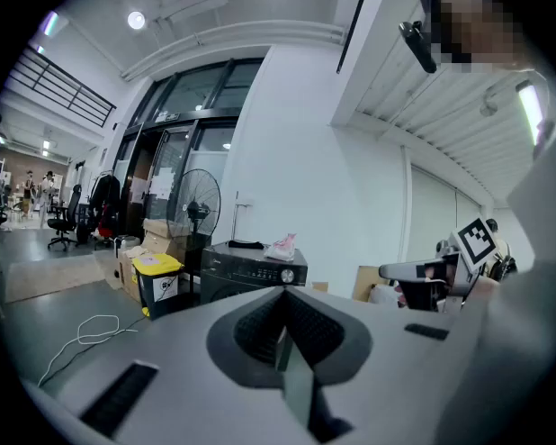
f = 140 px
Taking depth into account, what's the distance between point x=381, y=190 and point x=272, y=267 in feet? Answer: Roughly 5.3 ft.
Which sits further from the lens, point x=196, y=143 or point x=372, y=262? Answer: Point x=196, y=143.
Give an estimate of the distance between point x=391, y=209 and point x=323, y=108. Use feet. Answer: Roughly 5.2 ft.
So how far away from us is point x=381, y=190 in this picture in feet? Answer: Roughly 4.5 ft.
